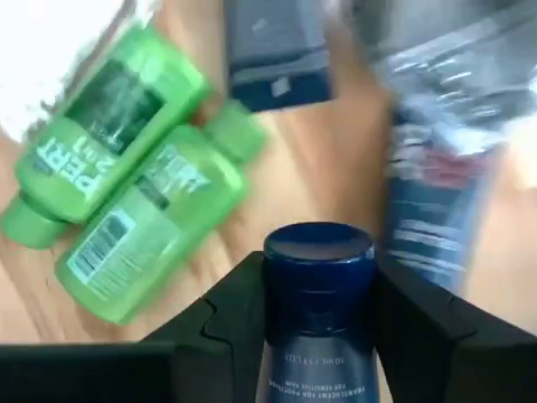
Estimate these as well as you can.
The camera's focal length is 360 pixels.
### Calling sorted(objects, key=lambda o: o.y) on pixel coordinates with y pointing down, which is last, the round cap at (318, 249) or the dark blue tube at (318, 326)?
the dark blue tube

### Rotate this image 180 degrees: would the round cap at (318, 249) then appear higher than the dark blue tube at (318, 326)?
no

